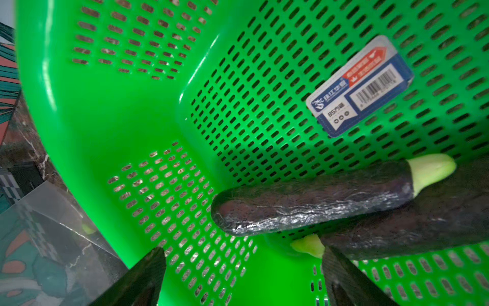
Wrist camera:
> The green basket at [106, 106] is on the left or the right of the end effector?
left
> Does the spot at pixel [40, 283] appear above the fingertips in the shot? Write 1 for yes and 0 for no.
0
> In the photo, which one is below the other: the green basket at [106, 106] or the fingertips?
the fingertips
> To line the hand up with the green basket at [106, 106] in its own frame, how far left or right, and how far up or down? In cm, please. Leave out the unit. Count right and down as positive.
[-9.8, -6.4]
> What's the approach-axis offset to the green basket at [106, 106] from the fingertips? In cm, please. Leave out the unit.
6.0
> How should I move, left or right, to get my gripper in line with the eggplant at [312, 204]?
right
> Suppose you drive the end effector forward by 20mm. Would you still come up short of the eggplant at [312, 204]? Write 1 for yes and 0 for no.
1
